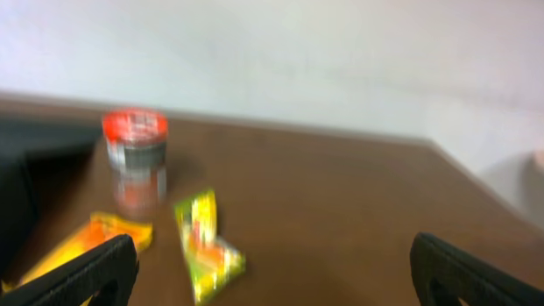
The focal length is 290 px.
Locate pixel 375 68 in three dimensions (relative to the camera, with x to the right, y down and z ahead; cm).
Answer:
(23.1, -18.8, 63.2)

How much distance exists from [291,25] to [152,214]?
44.2 cm

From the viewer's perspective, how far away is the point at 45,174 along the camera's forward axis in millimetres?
372

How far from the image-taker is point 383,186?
503 millimetres

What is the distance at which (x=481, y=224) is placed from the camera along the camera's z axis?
0.46 metres

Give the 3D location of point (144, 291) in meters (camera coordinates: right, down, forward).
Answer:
(-0.120, 0.130, 0.265)

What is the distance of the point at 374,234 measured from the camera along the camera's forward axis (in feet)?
1.28

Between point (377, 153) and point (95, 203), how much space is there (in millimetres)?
524

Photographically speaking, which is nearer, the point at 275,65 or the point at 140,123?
the point at 140,123

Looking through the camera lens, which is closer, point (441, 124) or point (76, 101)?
point (76, 101)

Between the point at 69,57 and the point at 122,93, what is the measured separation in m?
0.11

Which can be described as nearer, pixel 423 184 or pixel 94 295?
pixel 94 295

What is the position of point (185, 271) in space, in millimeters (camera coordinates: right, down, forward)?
(-89, 122, 291)

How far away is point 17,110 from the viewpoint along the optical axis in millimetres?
497

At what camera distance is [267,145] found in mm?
553

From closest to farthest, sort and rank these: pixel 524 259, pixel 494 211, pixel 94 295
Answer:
1. pixel 94 295
2. pixel 524 259
3. pixel 494 211

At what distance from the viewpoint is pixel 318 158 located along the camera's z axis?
548mm

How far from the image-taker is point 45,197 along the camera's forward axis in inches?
13.34

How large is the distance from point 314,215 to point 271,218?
0.07 m

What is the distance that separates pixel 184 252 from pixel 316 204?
0.686ft

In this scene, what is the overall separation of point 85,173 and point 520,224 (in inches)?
27.16

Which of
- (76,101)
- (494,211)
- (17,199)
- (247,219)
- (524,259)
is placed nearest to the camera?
(17,199)

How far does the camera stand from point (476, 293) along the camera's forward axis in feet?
0.21
